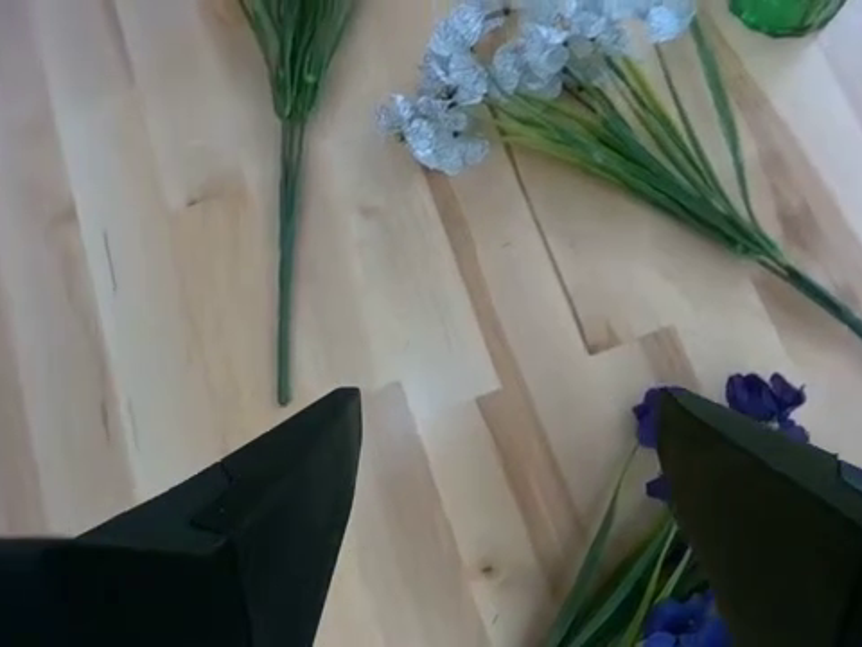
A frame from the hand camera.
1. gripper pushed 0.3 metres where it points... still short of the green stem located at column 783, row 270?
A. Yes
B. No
B
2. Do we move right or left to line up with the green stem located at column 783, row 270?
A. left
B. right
B
